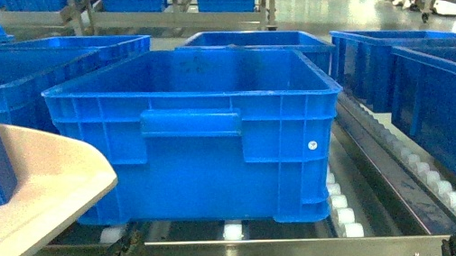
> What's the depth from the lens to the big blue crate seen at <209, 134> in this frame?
Approx. 37.6 centimeters
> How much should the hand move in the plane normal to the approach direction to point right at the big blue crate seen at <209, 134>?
Left by 6.3 centimeters and down by 9.2 centimeters
